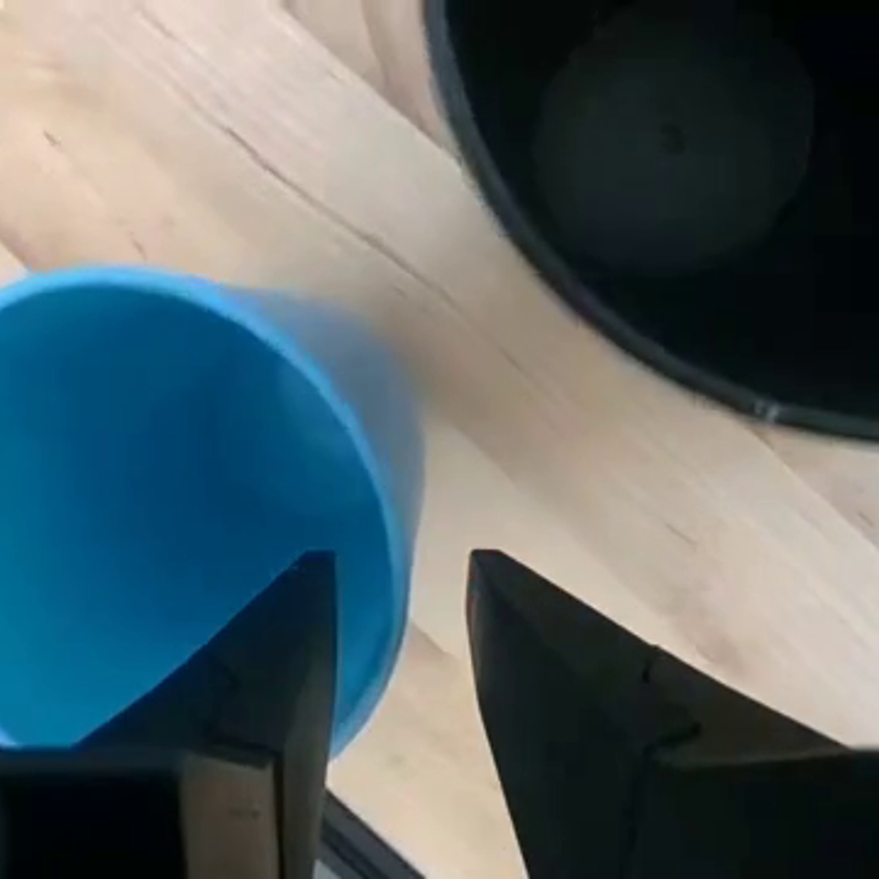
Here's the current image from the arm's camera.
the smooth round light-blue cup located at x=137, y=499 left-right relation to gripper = Left.
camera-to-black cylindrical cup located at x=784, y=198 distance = 17 cm.
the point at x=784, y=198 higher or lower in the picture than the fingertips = Higher.
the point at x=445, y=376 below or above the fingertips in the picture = Above.
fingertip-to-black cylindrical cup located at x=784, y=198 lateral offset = Right 8 cm.
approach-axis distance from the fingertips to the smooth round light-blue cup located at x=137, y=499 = 5 cm.
